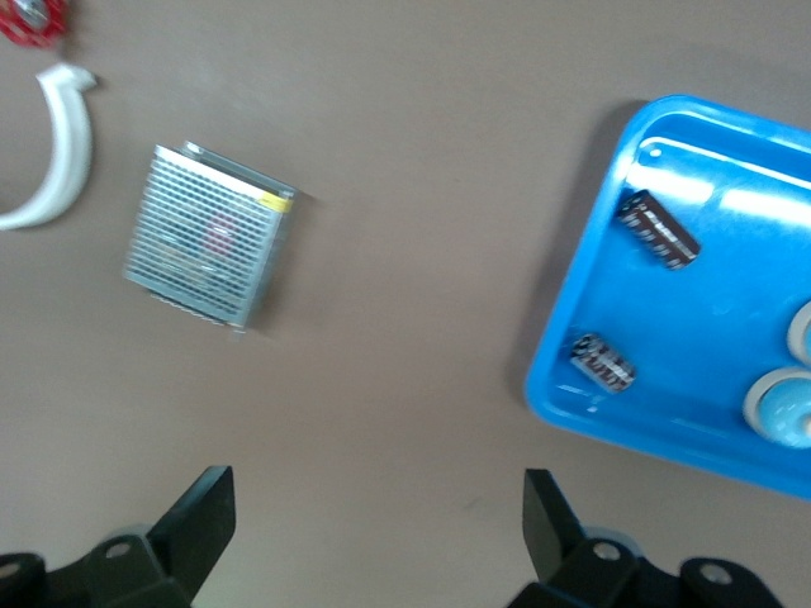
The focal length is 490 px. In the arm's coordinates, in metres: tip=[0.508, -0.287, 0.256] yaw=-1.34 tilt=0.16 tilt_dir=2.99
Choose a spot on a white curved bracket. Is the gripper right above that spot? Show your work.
White curved bracket: at (63, 82)
Where the gripper would land: (415, 311)
Error right in the image ~ -0.262 m
Error up in the image ~ 0.184 m
Image right, in the arm's axes = (cos(yaw), sin(yaw)) = (cos(-1.34), sin(-1.34)) = (0.229, -0.973)
Image up, in the arm's axes = (-sin(yaw), cos(yaw)) = (0.973, 0.229)
Move = error right * image right + error up * image up = -0.262 * (0.229, -0.973) + 0.184 * (0.973, 0.229) = (0.119, 0.297) m
New position = tip + move = (0.508, -0.287) + (0.119, 0.297) = (0.627, 0.010) m
Length of the move = sqrt(0.119**2 + 0.297**2) = 0.320 m
Lined up (within 0.02 m)? 0.320 >= 0.02, so no
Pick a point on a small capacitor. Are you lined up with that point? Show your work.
Small capacitor: at (643, 214)
Where the gripper would land: (415, 311)
Error right in the image ~ 0.169 m
Error up in the image ~ 0.080 m
Image right, in the arm's axes = (cos(yaw), sin(yaw)) = (cos(-1.34), sin(-1.34)) = (0.229, -0.973)
Image up, in the arm's axes = (-sin(yaw), cos(yaw)) = (0.973, 0.229)
Move = error right * image right + error up * image up = 0.169 * (0.229, -0.973) + 0.080 * (0.973, 0.229) = (0.117, -0.146) m
New position = tip + move = (0.508, -0.287) + (0.117, -0.146) = (0.625, -0.433) m
Length of the move = sqrt(0.117**2 + (-0.146)**2) = 0.187 m
Lined up (within 0.02 m)? 0.187 >= 0.02, so no
